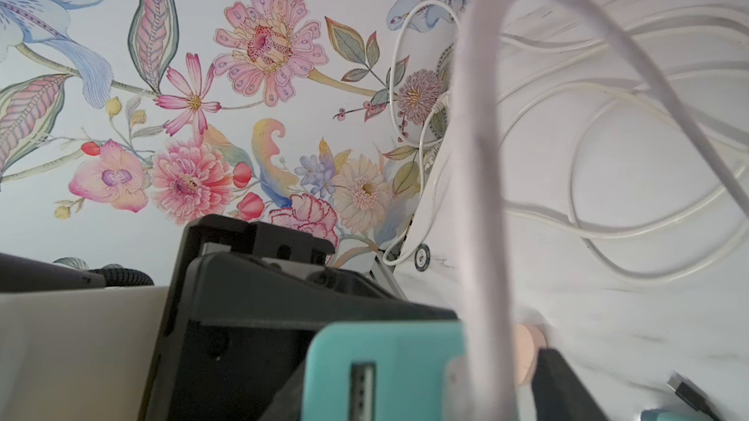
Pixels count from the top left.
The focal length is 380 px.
**Give the depth of the charger at [390, 416] relative to the camera.
A: 3.4 centimeters
B: 7.0 centimeters**
B

**How far is the charger at [390, 416] displaced sideways from the gripper fingers (centimeters)?**
Left: 0.6 centimeters

